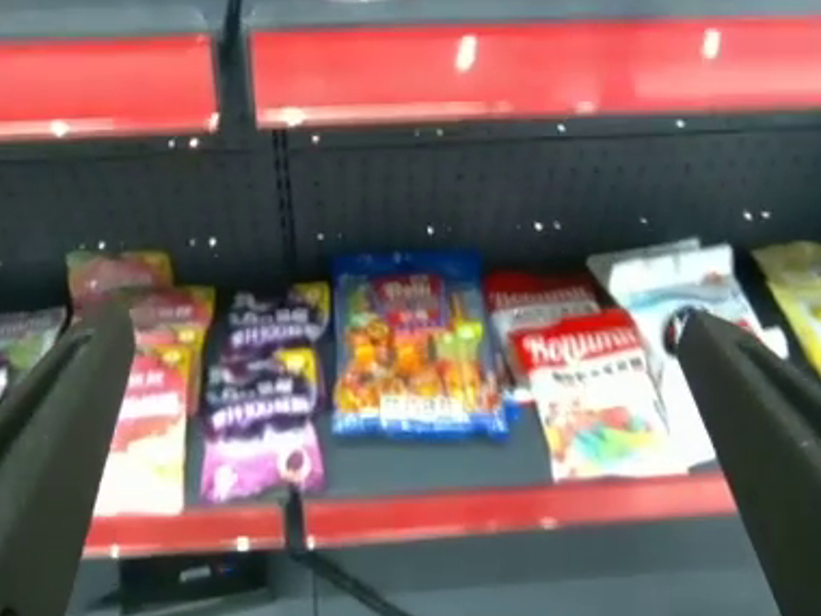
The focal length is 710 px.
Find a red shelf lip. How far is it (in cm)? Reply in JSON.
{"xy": [701, 63], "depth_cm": 32.4}
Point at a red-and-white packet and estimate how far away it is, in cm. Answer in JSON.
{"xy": [582, 355], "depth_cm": 66.2}
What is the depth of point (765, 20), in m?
0.318
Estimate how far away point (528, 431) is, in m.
0.647
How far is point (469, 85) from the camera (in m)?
0.321
